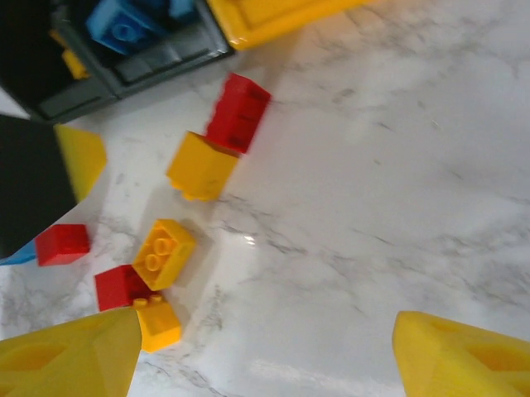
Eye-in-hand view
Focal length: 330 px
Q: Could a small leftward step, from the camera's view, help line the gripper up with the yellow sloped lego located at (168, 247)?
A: Yes
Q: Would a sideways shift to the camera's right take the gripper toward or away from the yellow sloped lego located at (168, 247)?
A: Away from
